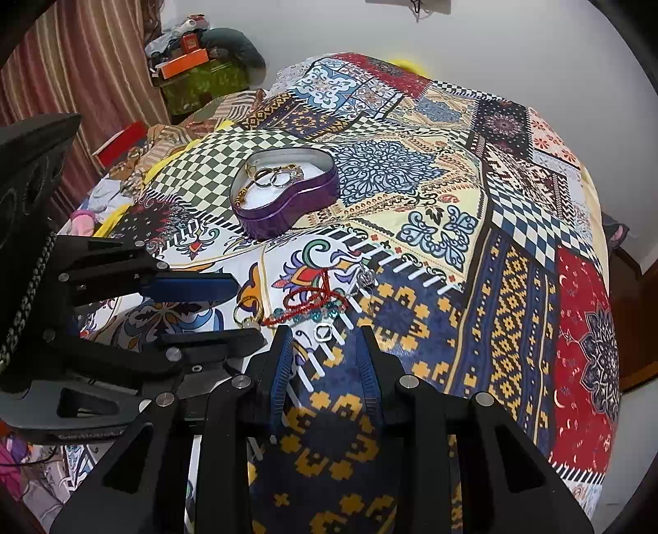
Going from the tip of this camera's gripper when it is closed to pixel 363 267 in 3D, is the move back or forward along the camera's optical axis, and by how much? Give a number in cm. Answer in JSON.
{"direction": "forward", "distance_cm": 2.2}

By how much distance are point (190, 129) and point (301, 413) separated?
1097 millimetres

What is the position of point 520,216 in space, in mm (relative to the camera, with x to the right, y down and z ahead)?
(182, -50, 175)

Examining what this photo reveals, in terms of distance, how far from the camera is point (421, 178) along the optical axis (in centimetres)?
22.0

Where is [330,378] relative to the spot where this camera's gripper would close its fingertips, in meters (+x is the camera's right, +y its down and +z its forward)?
(0.004, 0.014, -0.017)

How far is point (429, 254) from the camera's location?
0.514ft

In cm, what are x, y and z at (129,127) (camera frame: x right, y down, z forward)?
(-89.7, -67.7, 79.4)

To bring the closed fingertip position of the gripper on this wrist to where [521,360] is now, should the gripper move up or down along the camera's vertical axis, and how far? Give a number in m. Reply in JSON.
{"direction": "down", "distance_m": 0.020}

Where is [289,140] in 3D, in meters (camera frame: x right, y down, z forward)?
(-0.045, -0.192, 0.337)

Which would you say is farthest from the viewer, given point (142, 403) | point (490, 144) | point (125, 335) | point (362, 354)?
point (490, 144)

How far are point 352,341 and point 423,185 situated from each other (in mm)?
152

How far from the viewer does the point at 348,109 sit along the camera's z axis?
1.364 feet

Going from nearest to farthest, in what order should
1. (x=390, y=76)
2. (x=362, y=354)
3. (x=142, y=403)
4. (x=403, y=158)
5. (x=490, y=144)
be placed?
(x=142, y=403), (x=362, y=354), (x=403, y=158), (x=490, y=144), (x=390, y=76)

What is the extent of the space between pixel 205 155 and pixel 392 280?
0.304 m

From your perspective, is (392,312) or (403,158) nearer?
(392,312)

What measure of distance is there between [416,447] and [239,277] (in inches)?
5.34

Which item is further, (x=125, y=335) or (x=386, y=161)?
(x=386, y=161)

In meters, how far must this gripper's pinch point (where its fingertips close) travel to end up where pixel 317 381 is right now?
0.023

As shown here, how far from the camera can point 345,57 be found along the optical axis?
47.6cm

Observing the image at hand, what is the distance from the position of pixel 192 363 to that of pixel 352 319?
0.271ft

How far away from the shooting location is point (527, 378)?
0.105 metres

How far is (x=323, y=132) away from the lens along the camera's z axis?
37.2cm

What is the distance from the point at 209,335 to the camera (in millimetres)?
103

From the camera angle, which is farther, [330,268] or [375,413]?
[330,268]

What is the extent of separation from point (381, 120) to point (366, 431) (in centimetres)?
48.7

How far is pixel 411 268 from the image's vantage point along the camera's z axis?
15.1 cm

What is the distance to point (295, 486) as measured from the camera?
0.074 metres
